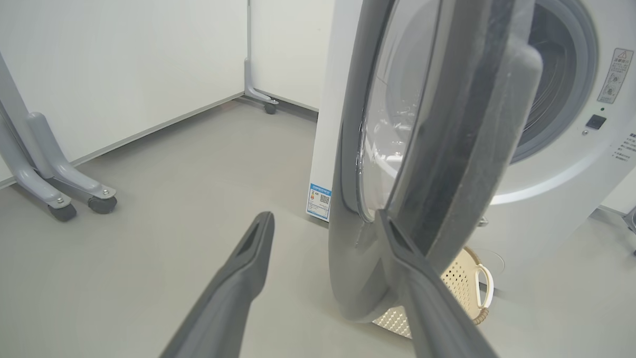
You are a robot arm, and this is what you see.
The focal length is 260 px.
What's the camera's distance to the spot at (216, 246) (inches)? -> The spot at (216, 246) sits about 20.9 inches away.
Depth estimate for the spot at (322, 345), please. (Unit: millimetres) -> Looks like 456 millimetres.
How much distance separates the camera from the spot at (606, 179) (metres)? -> Approximately 0.419 metres.
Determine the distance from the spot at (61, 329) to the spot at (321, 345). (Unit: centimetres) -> It's about 40.5 centimetres.
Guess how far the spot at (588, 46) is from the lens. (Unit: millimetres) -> Around 358 millimetres.
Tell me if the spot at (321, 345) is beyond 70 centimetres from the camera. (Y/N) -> N.
